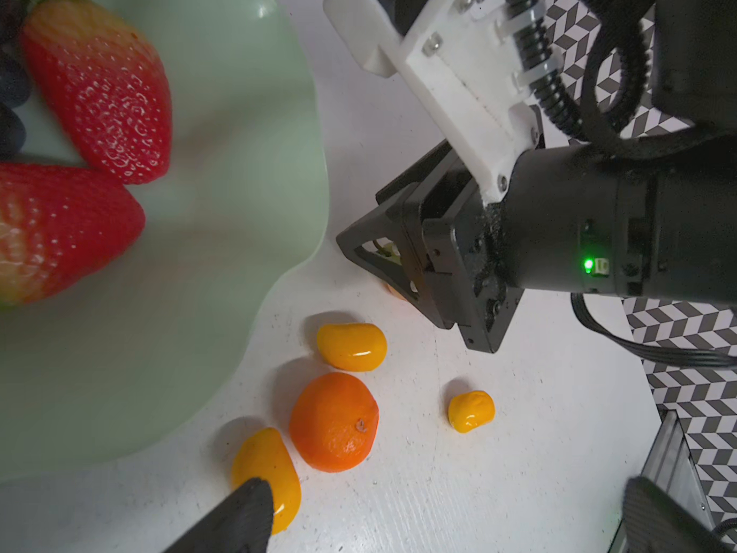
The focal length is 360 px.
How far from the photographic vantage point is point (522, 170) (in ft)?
0.418

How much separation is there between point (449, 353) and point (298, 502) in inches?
5.39

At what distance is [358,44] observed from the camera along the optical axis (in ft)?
0.408

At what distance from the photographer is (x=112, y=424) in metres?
0.100

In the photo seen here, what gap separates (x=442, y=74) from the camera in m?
0.114

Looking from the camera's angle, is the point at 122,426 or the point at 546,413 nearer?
the point at 122,426

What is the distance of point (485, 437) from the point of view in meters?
0.254

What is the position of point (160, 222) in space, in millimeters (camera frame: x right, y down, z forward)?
(-81, -20, 159)

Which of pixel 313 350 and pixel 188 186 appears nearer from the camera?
pixel 188 186

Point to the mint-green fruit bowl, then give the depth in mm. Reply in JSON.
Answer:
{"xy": [219, 163], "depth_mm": 162}

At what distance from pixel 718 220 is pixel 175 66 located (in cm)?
20.4

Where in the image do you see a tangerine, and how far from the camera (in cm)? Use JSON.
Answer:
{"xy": [333, 421], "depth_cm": 16.1}

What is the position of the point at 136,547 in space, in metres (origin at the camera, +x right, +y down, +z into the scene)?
(-0.079, 0.088, 0.139)

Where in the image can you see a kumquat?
(267, 469)

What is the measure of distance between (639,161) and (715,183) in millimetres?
21

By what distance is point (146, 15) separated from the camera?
16.1 centimetres

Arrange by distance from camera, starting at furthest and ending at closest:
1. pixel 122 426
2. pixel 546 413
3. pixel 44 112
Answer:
pixel 546 413
pixel 44 112
pixel 122 426

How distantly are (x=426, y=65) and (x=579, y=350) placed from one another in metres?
0.362

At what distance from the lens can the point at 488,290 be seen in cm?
14.1

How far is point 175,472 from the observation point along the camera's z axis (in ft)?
0.490
